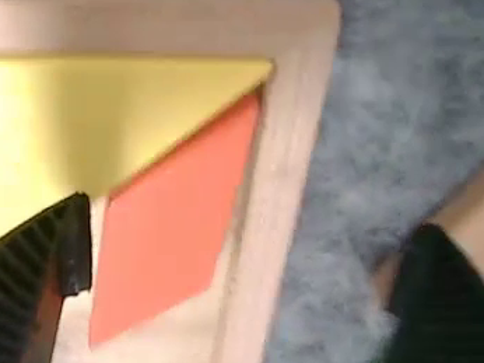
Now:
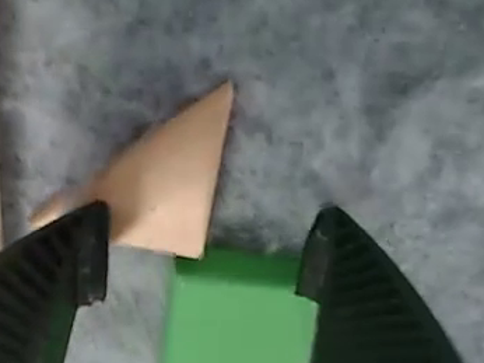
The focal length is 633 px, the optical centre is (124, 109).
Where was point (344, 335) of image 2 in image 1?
on the gripper
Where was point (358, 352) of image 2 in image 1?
on the gripper
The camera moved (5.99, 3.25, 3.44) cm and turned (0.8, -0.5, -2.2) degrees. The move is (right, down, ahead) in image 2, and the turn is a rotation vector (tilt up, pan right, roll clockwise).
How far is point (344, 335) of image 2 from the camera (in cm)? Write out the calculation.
Match in image 1: it moves with the camera, so can't triangulate
Estimated depth ≈ 8.9 cm
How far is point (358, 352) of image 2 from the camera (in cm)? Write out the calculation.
Match in image 1: it moves with the camera, so can't triangulate
Estimated depth ≈ 8.6 cm
